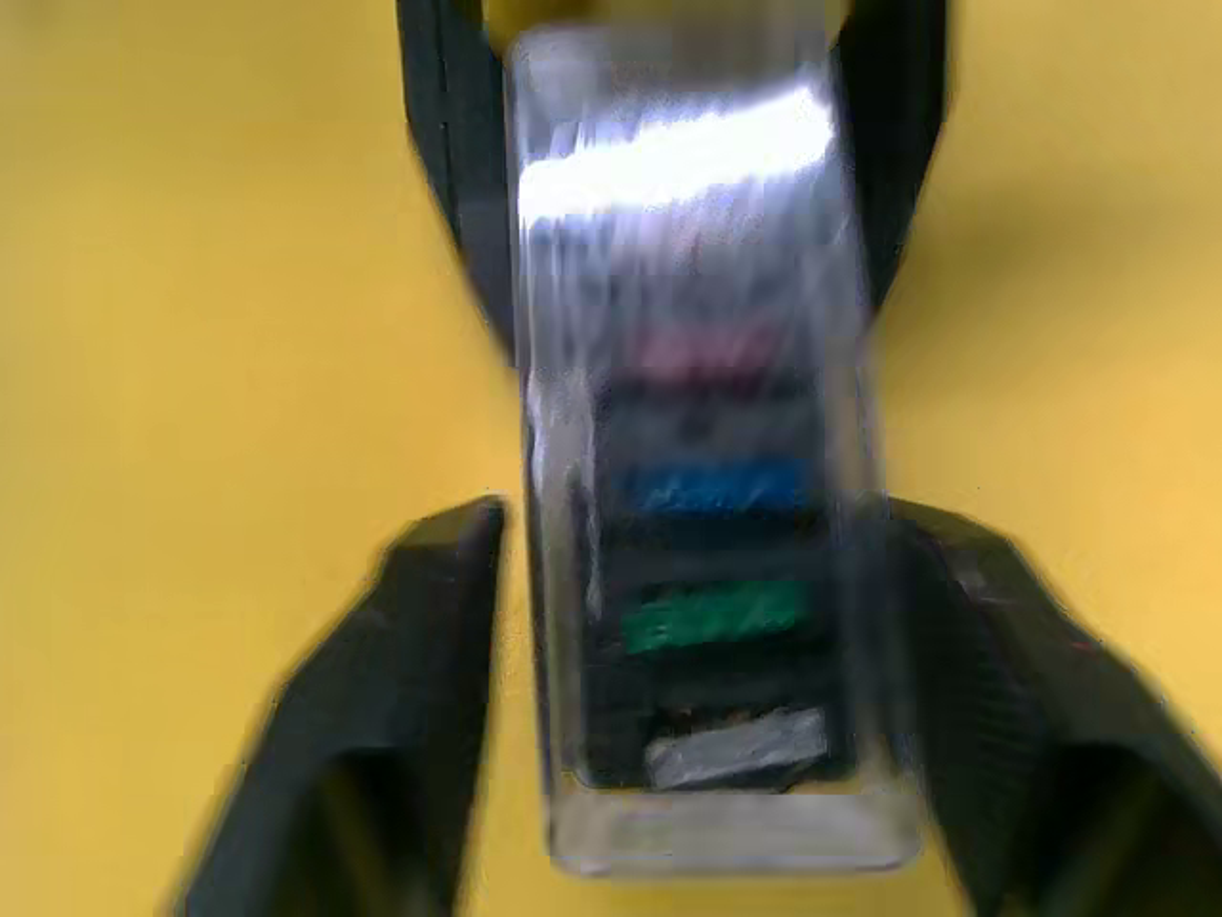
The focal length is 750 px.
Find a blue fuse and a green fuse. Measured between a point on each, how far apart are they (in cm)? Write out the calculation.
Blue fuse: pixel (766, 486), depth: about 9.6 cm
Green fuse: pixel (749, 610), depth: about 9.4 cm
Offset in the image plane: about 1.6 cm
Depth offset = 9.6 - 9.4 = 0.2 cm
Total distance = sqrt(offset in the image plane^2 + depth offset^2) = sqrt(1.6^2 + 0.2^2) = 1.6 cm
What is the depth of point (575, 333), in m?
0.10
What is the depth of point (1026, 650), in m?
0.07
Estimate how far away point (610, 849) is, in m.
0.09
